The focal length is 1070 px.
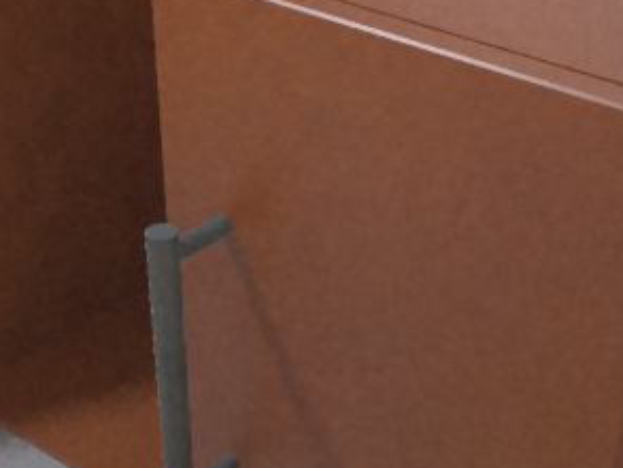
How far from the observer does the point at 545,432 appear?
0.331 m

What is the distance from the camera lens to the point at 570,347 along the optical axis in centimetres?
31.1

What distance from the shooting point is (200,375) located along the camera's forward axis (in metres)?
0.436

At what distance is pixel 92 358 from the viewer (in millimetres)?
642

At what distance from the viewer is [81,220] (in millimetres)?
644
